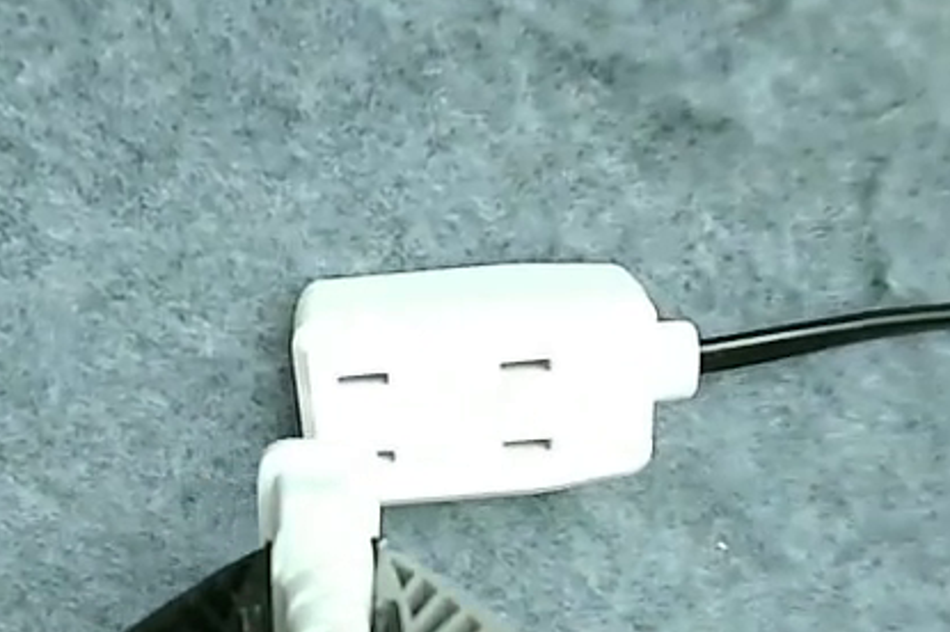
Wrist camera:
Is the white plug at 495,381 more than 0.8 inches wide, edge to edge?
Yes

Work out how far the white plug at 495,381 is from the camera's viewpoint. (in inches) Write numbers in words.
Five inches

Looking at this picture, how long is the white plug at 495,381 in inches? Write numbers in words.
Two inches

